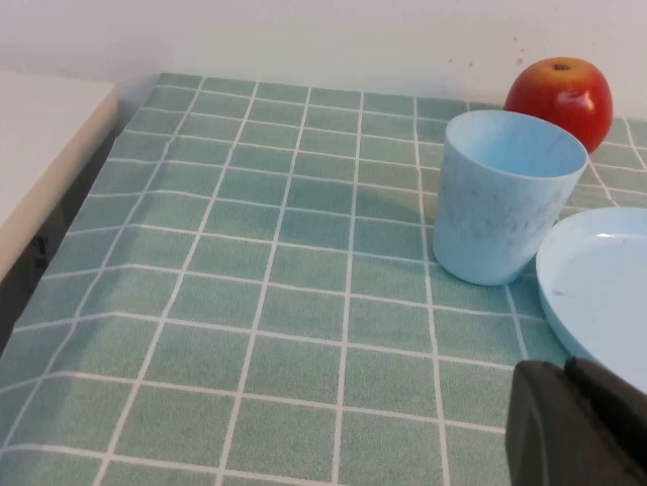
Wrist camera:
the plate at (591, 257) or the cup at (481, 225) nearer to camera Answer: The cup.
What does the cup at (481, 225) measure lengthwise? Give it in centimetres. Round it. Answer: Roughly 10 cm.
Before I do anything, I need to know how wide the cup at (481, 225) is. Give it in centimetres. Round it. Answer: Roughly 7 cm.
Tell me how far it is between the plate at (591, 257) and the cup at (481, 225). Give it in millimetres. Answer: Roughly 108 mm.
